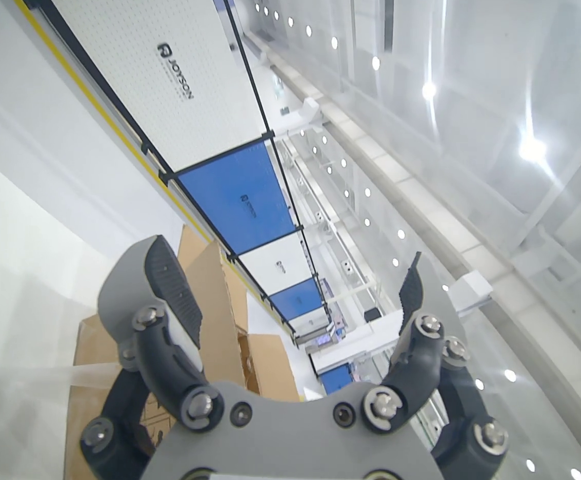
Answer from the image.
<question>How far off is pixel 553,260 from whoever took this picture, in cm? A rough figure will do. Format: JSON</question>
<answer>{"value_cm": 395}</answer>
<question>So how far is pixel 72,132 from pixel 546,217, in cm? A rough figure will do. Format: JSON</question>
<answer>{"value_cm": 616}</answer>
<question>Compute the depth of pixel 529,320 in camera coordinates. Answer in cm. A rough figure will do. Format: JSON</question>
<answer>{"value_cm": 413}</answer>
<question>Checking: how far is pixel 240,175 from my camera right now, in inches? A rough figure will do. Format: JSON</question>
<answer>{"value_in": 103}</answer>
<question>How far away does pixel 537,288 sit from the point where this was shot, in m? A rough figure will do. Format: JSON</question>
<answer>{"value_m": 4.28}</answer>
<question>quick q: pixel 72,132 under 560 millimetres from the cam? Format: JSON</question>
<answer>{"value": false}</answer>
